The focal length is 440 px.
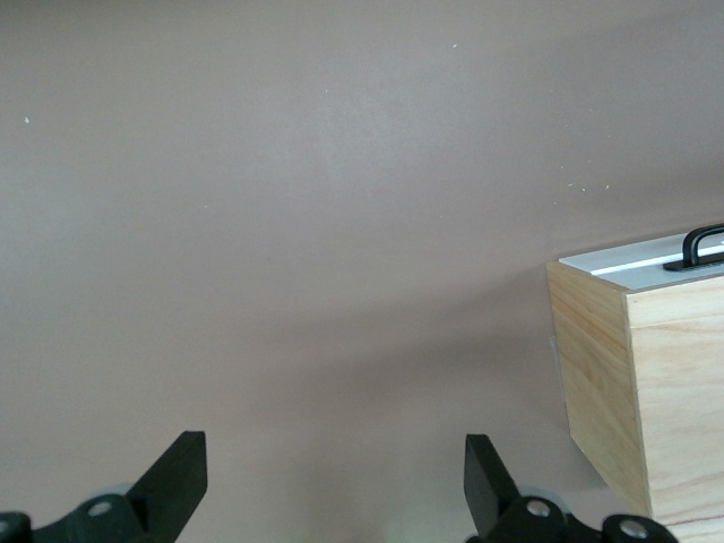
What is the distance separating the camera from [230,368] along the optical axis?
63.0 cm

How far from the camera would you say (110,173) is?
0.585m

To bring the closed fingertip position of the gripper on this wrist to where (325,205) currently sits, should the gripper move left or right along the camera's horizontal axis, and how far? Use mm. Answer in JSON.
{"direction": "left", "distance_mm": 43}

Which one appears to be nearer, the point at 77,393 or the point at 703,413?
the point at 703,413

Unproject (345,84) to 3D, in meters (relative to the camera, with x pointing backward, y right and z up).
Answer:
(-0.549, -0.025, 0.242)

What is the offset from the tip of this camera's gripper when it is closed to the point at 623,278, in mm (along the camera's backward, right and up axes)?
(-263, 264, 60)

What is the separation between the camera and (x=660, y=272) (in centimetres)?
42.6

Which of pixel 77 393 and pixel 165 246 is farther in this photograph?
pixel 77 393

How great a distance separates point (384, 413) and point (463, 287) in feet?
0.701

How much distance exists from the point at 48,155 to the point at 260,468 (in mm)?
533

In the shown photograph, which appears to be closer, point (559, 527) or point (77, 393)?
point (559, 527)

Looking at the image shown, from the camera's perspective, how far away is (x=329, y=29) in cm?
53.8

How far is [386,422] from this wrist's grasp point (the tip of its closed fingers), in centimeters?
49.3

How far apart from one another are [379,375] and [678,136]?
49.1cm

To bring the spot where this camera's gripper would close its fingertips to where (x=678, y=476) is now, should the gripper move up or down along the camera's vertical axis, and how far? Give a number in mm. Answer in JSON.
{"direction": "down", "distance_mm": 125}

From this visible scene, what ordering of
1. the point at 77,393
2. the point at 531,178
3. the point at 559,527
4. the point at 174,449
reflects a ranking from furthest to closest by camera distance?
1. the point at 77,393
2. the point at 531,178
3. the point at 174,449
4. the point at 559,527

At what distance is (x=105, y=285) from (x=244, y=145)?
28.4 centimetres

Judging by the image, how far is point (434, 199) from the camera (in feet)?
1.871

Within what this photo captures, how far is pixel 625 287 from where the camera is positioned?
0.397 metres

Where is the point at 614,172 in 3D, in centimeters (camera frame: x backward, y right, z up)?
(-55.3, 31.7, 13.2)

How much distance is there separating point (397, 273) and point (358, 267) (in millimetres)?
54

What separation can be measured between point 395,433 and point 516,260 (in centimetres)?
29.9

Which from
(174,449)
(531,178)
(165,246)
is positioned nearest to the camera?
(174,449)

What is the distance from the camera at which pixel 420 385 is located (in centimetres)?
61.9

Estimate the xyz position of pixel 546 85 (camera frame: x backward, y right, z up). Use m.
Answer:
(-0.538, 0.224, 0.236)

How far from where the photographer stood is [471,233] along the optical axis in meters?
0.576

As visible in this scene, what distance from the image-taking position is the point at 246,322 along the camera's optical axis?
616mm
